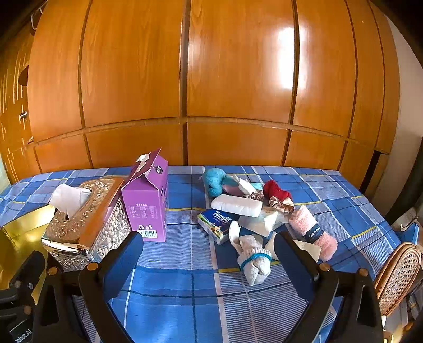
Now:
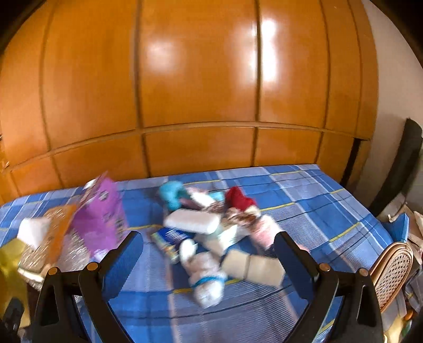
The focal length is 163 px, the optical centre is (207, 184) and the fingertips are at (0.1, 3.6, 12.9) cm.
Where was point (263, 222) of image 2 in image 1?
[301, 211]
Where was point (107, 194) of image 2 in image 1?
[161, 169]
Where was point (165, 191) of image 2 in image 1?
[210, 177]
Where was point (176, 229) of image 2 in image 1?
[222, 211]
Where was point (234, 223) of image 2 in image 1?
[276, 209]
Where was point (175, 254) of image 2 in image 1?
[222, 234]
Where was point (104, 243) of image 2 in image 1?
[151, 218]
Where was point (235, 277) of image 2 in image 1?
[276, 259]
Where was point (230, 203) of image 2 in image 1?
[268, 194]
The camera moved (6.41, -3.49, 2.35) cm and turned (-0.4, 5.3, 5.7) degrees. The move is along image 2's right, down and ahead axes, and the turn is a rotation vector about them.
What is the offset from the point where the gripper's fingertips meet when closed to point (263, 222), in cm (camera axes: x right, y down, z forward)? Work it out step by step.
Same point in image 1: (301, 211)
Lens distortion: significant, but it mostly cancels in the depth
Corrected for the turn = (301, 211) rotated by (0.4, -5.3, -5.7) degrees = (284, 200)
Shift in y = 200 - 222 = -22 px
Pixels from centre = 200 - 184 = 16 px
Depth = (focal length * move down - pixels from centre * move ahead) / shift = (163 * (-3.49) - 16 * 2.35) / (-22) = (-568.87 - 37.6) / (-22) = -606.47 / (-22) = 27.6 cm
Right of the camera: about 10.1 cm
Down from the camera: about 6.9 cm
From the fingertips = (right, down, depth) - fingertips = (10.1, 6.9, 27.6) - (0.1, 3.6, 12.9) = (10.0, 3.3, 14.7) cm
Between the fingers? no
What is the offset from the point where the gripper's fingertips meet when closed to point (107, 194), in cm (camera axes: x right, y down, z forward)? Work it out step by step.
Same point in image 1: (161, 169)
Lens distortion: too large to triangulate
Estimated depth: about 23.8 cm
Right of the camera: about -16.8 cm
Down from the camera: about 1.7 cm
From the fingertips = (right, down, depth) - fingertips = (-16.8, 1.7, 23.8) - (0.1, 3.6, 12.9) = (-16.9, -1.9, 10.9) cm
Between the fingers? no
